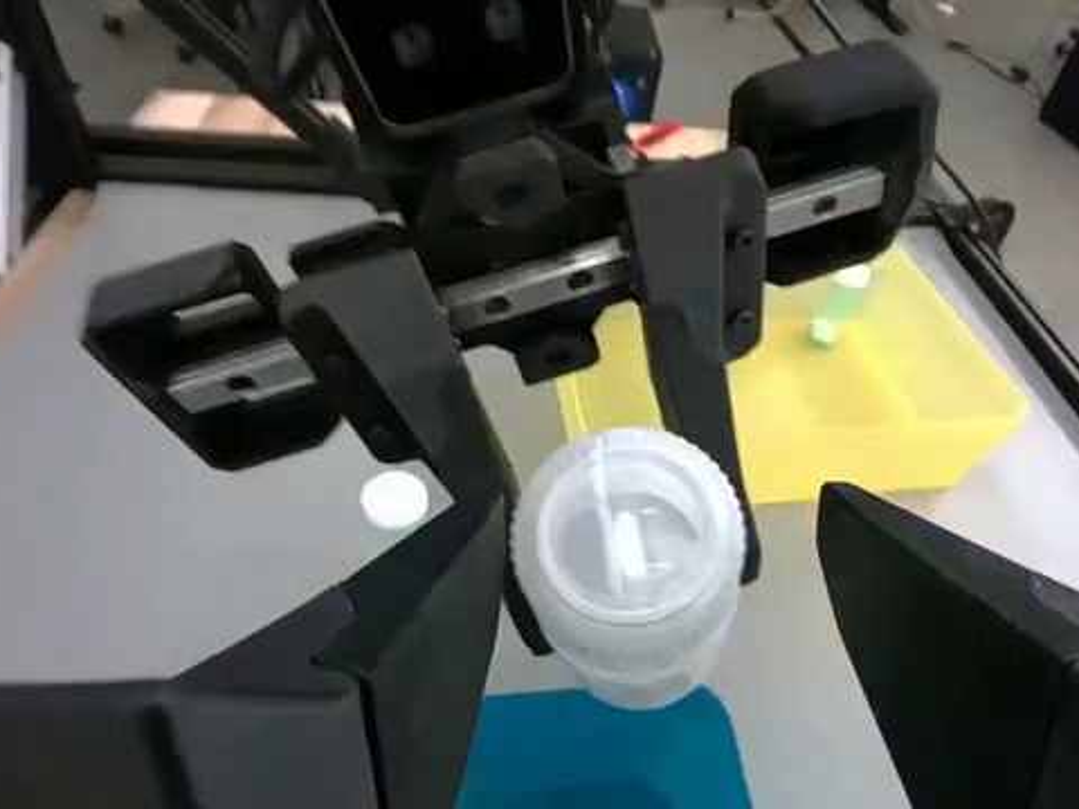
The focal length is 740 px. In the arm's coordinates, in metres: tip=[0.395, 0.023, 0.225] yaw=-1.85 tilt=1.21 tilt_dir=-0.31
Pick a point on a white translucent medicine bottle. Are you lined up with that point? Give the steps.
White translucent medicine bottle: pixel (628, 531)
Spot straight below the gripper: (678, 524)
Gap right in the picture: about -0.009 m
Gap up in the picture: about -0.009 m
Picture right, in the arm's axes = (cos(yaw), sin(yaw)) = (cos(-1.85), sin(-1.85)) = (-0.276, -0.961)
Picture up, in the arm's axes = (-sin(yaw), cos(yaw)) = (0.961, -0.276)
Move = gap right * picture right + gap up * picture up = -0.009 * (-0.276, -0.961) + (-0.009) * (0.961, -0.276) = (-0.006, 0.011) m
New position = tip + move = (0.395, 0.023) + (-0.006, 0.011) = (0.389, 0.034) m
Distance to move = sqrt((-0.006)^2 + 0.011^2) = 0.013 m
Lined up (within 0.02 m)? 0.013 < 0.02, so yes
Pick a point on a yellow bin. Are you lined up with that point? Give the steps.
Yellow bin: pixel (898, 389)
Spot straight below the gripper: (678, 524)
Gap right in the picture: about 0.200 m
Gap up in the picture: about 0.297 m
Picture right, in the arm's axes = (cos(yaw), sin(yaw)) = (cos(-1.85), sin(-1.85)) = (-0.276, -0.961)
Picture up, in the arm's axes = (-sin(yaw), cos(yaw)) = (0.961, -0.276)
Move = gap right * picture right + gap up * picture up = 0.200 * (-0.276, -0.961) + 0.297 * (0.961, -0.276) = (0.230, -0.274) m
New position = tip + move = (0.395, 0.023) + (0.230, -0.274) = (0.625, -0.251) m
Distance to move = sqrt(0.230^2 + (-0.274)^2) = 0.358 m
Lined up (within 0.02 m)? 0.358 >= 0.02, so no
